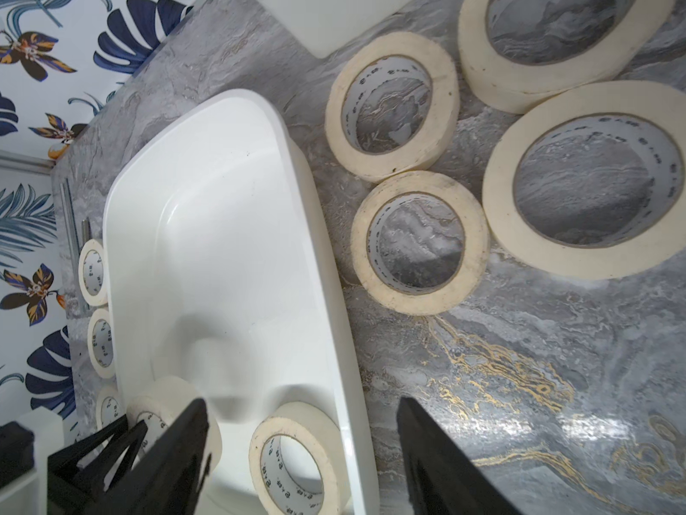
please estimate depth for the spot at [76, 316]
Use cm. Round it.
60

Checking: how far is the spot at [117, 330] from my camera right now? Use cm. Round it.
38

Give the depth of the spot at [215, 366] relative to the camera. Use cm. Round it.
38

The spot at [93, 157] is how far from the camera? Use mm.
526

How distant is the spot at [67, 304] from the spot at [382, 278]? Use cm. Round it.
78

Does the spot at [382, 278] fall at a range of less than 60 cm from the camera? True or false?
true

